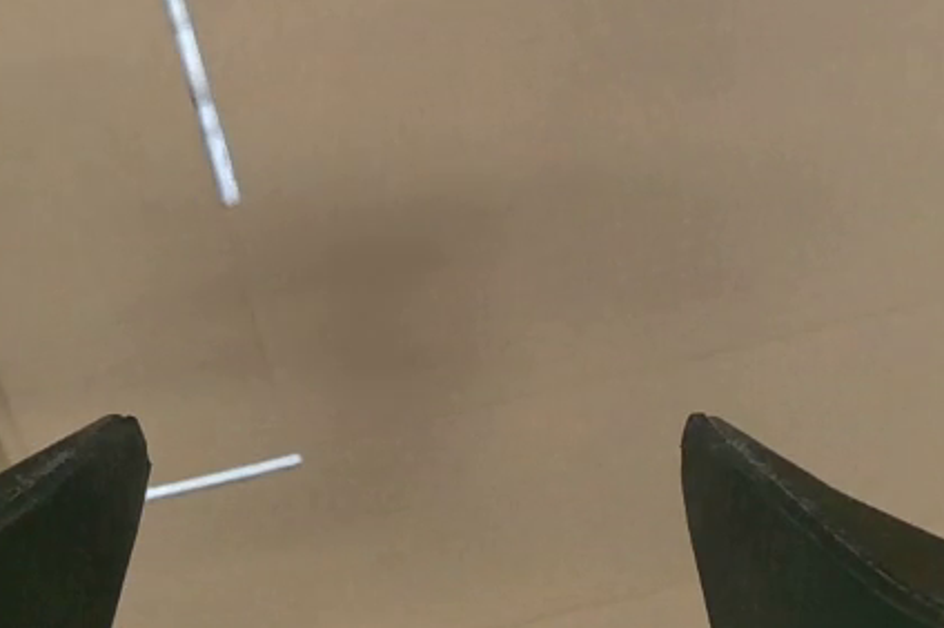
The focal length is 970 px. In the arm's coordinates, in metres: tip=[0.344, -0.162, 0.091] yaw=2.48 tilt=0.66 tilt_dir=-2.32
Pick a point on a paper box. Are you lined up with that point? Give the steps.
Paper box: at (617, 170)
Going straight down, the gripper lands at: (397, 329)
Gap right in the image ~ 0.049 m
Gap up in the image ~ 0.036 m
Image right, in the arm's axes = (cos(yaw), sin(yaw)) = (cos(2.48), sin(2.48)) = (-0.789, 0.614)
Image up, in the arm's axes = (-sin(yaw), cos(yaw)) = (-0.614, -0.789)
Move = gap right * image right + gap up * image up = 0.049 * (-0.789, 0.614) + 0.036 * (-0.614, -0.789) = (-0.061, 0.002) m
Target = tip + move = (0.344, -0.162) + (-0.061, 0.002) = (0.283, -0.160) m
Distance to move = sqrt((-0.061)**2 + 0.002**2) = 0.061 m
Lined up (within 0.02 m)? 0.061 >= 0.02, so no
